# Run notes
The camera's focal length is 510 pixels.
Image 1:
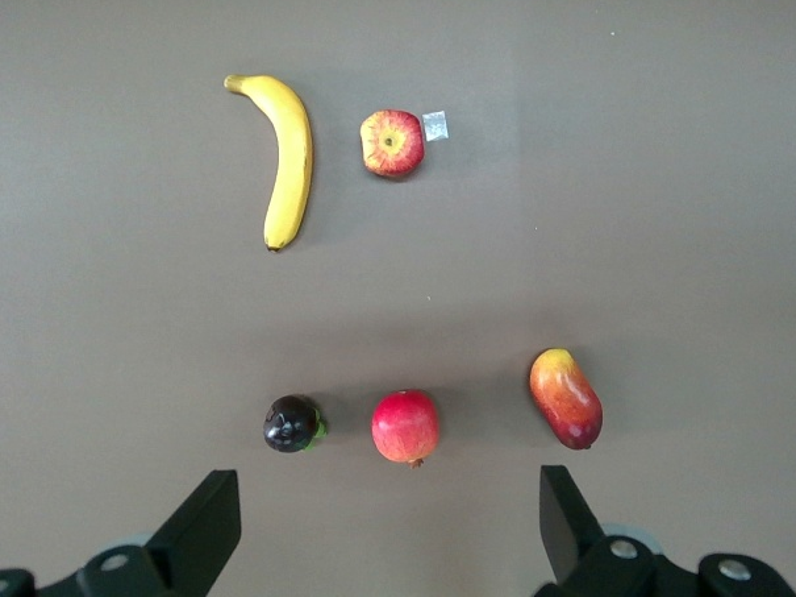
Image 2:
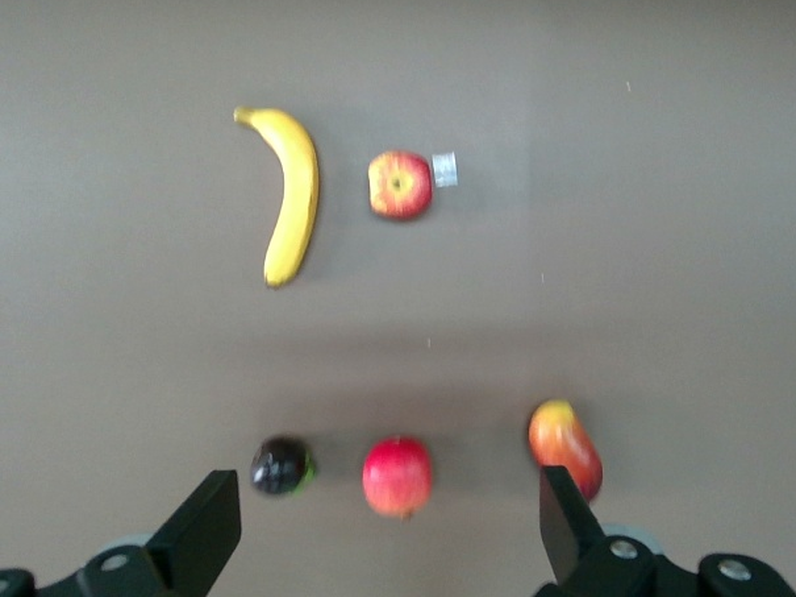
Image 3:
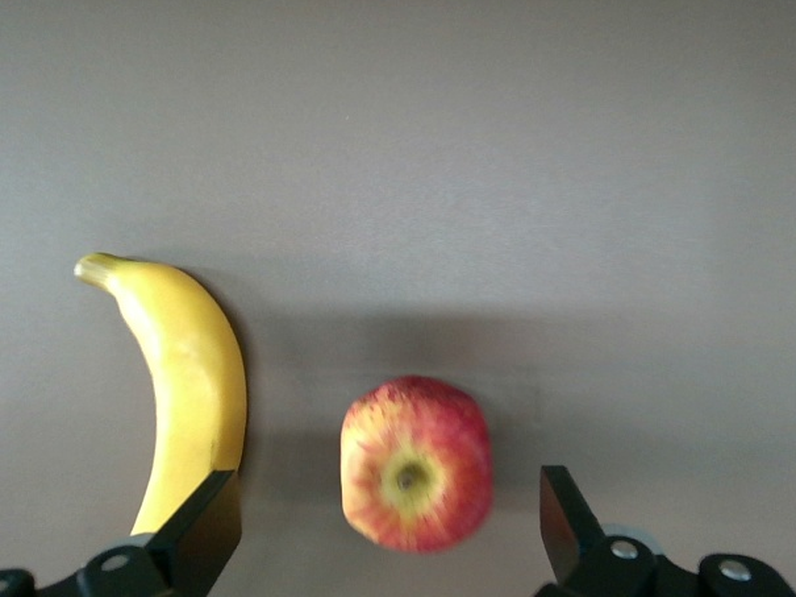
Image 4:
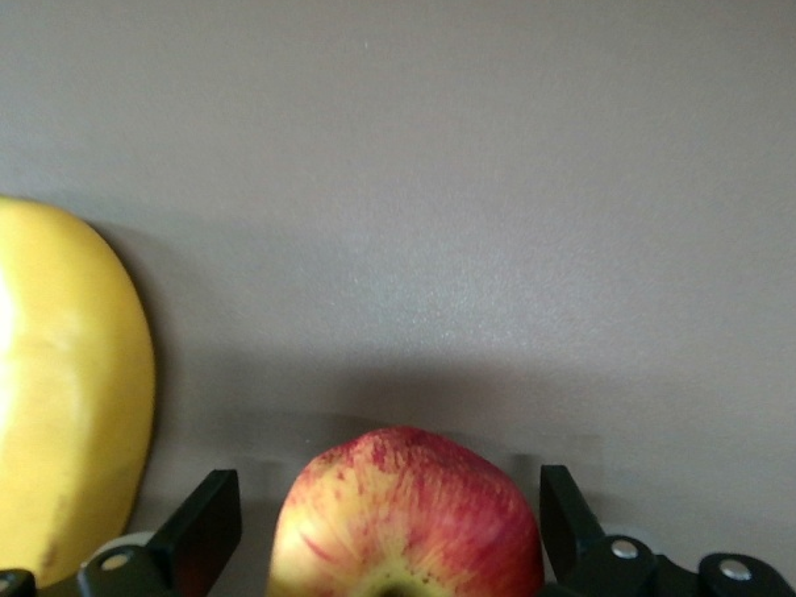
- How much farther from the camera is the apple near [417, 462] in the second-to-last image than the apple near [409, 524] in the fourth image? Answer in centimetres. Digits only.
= 9.6
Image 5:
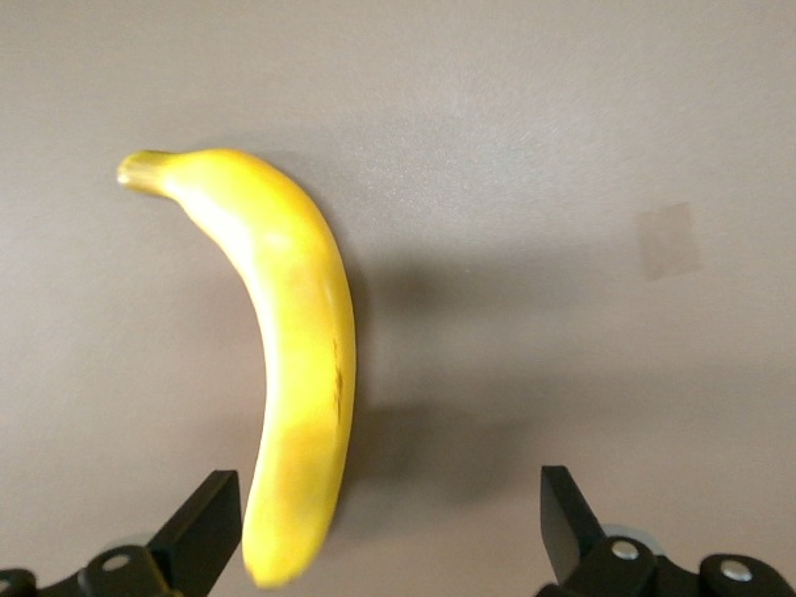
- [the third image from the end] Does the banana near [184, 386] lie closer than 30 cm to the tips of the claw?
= yes
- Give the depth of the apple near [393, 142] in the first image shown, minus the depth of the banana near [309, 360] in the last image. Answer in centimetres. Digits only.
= 32.0
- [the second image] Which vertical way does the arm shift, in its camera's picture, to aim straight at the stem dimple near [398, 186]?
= up
